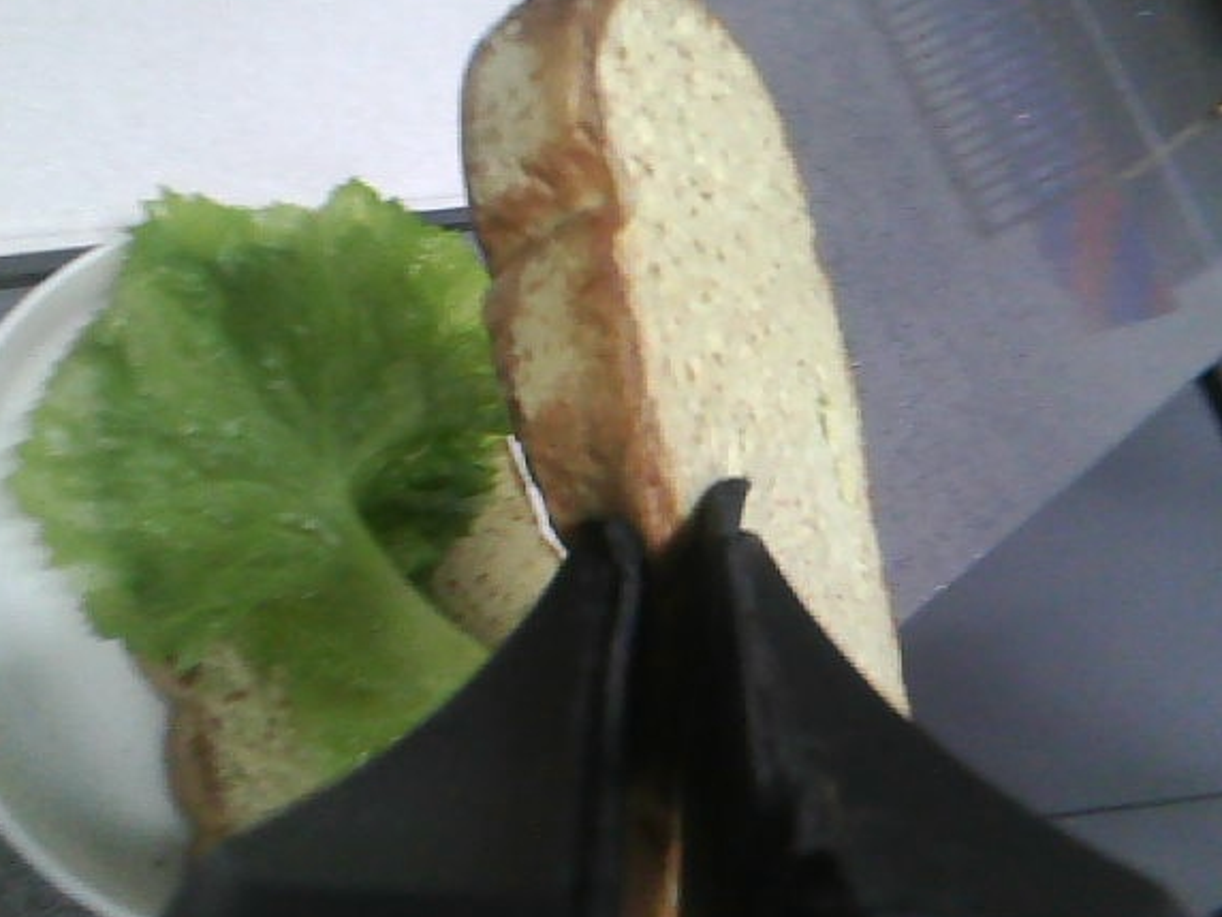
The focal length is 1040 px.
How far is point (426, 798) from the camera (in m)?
0.065
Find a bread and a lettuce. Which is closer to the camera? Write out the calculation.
Bread: pixel (669, 355), depth ≈ 11.8 cm
Lettuce: pixel (253, 458), depth ≈ 23.7 cm
Depths: 11.8 < 23.7
Closer: bread
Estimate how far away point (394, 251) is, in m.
0.274
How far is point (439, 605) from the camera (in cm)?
26.8
